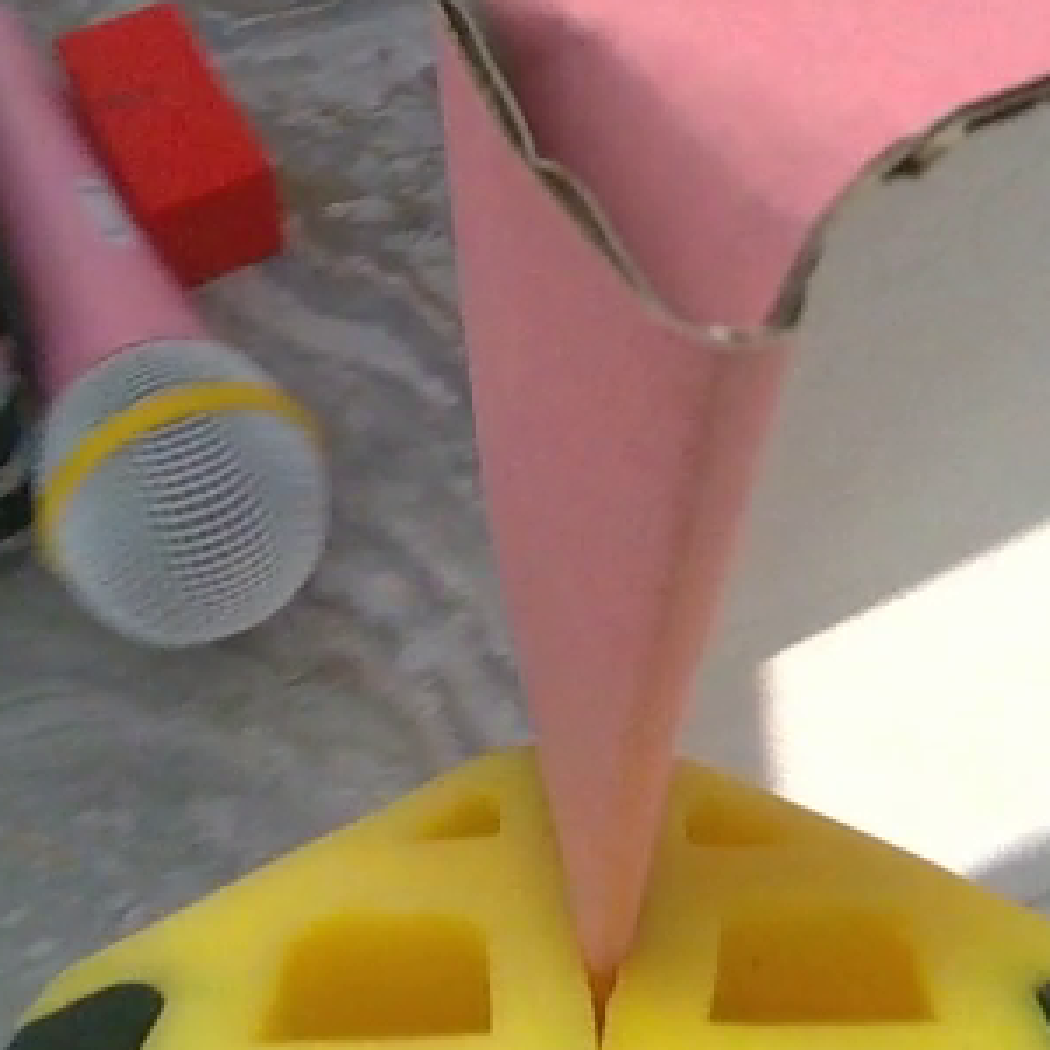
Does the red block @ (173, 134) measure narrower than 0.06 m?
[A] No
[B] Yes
B

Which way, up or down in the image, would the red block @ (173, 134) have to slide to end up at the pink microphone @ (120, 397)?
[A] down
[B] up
A

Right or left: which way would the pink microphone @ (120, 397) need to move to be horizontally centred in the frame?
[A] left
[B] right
B

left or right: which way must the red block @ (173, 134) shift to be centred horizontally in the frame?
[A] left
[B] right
B

